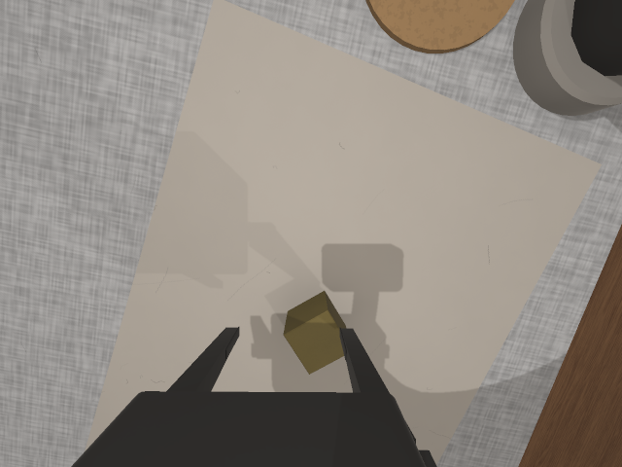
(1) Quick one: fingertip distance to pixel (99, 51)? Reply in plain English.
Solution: Pixel (99, 51) lies roughly 21.1 centimeters from the fingertips.
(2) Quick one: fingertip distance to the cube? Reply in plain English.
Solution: The cube lies roughly 1.6 centimeters from the fingertips.
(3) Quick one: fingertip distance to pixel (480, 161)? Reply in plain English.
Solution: Pixel (480, 161) lies roughly 16.7 centimeters from the fingertips.
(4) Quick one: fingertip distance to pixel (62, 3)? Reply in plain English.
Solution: Pixel (62, 3) lies roughly 24.4 centimeters from the fingertips.
